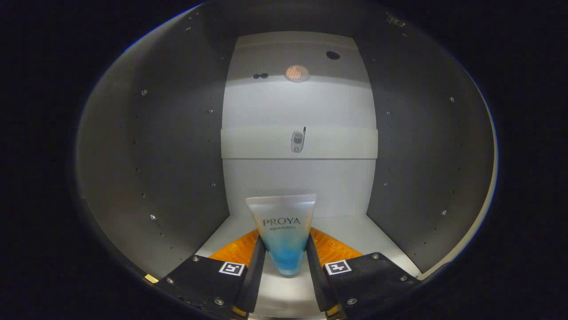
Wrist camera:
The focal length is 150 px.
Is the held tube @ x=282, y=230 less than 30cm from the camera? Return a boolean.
true

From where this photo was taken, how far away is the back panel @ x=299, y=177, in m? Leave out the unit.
0.290

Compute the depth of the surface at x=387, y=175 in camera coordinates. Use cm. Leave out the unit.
23.8

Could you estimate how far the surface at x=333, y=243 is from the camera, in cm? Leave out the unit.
9.9

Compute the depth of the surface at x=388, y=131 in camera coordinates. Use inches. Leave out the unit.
8.8

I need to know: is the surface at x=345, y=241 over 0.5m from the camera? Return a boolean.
false

